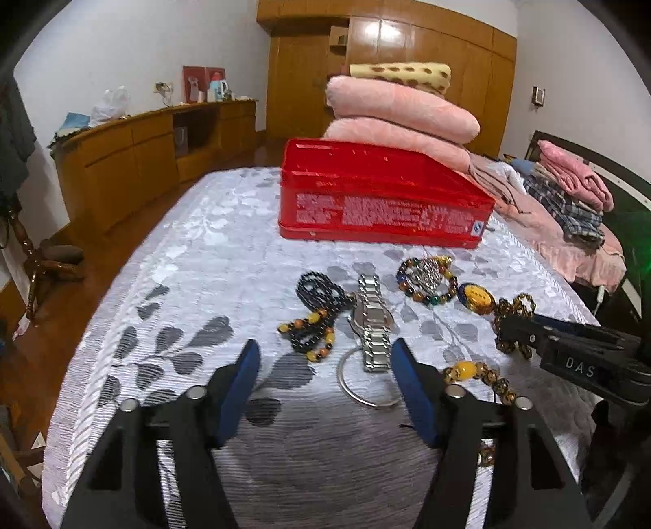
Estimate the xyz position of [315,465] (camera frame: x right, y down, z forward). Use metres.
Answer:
(-0.005, 0.090, 0.094)

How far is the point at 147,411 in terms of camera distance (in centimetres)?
6.2

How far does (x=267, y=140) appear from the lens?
3.13 meters

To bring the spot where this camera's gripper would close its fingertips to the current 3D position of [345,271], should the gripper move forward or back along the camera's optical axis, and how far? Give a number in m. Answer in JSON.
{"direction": "forward", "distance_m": 0.083}

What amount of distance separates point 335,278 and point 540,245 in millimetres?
1041

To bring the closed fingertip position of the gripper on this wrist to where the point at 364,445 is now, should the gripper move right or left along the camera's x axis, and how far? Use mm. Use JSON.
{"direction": "right", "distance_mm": 20}

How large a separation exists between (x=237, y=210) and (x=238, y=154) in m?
2.46

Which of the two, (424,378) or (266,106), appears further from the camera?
(266,106)

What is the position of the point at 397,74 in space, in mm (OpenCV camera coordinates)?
(292, -823, 736)

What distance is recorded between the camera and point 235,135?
2097mm

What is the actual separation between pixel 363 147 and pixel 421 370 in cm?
39.9

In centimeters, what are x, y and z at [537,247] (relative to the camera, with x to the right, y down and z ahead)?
(87.4, -12.3, 75.3)

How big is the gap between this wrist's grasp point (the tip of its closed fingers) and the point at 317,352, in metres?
0.02

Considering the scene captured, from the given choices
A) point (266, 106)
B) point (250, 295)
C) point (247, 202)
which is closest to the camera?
point (250, 295)

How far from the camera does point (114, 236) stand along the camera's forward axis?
105.0 cm

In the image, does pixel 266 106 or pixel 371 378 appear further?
pixel 266 106

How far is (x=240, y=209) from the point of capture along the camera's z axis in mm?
287

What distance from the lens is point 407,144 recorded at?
859 mm

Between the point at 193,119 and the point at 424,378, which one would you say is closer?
the point at 424,378

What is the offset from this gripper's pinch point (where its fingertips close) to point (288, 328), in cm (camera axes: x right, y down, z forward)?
(-2.2, -0.4, 1.7)

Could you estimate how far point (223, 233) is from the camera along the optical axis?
242 mm

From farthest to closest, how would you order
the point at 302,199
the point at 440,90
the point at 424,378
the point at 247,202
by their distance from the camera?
1. the point at 440,90
2. the point at 247,202
3. the point at 302,199
4. the point at 424,378

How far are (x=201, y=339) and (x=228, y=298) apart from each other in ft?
0.13

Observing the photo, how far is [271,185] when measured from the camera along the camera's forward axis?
0.36 metres

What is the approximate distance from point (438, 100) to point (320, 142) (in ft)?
2.54

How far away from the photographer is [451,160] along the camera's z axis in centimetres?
86.4

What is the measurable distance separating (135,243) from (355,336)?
134.5 cm
